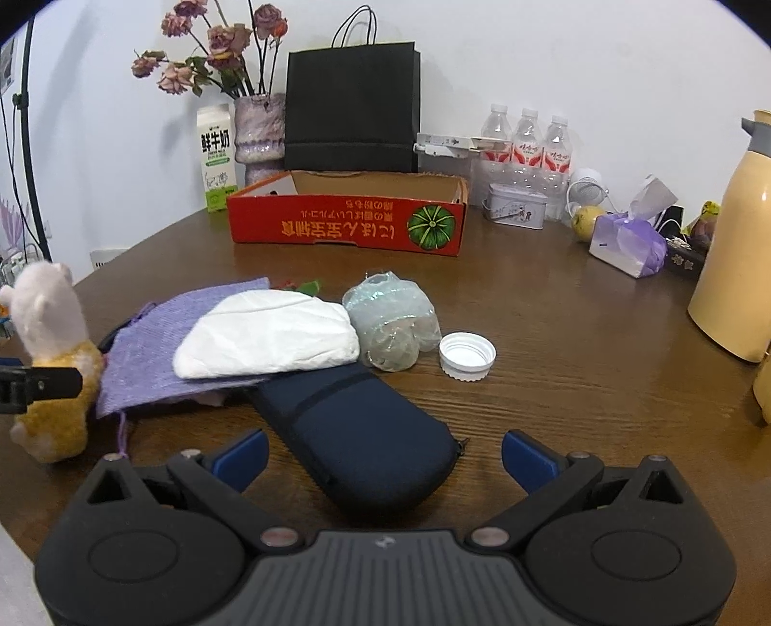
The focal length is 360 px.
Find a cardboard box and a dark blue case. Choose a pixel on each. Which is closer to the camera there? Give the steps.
Cardboard box: pixel (367, 209), depth: about 42.0 cm
Dark blue case: pixel (376, 453), depth: about 16.6 cm
Comparison: 16.6 < 42.0
Closer to the camera: dark blue case
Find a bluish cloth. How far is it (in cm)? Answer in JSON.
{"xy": [140, 374], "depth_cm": 19.5}
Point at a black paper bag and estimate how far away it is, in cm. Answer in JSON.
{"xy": [352, 100], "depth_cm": 53.4}
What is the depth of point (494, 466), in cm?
19.2
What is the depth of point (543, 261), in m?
0.45
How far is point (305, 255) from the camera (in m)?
0.43
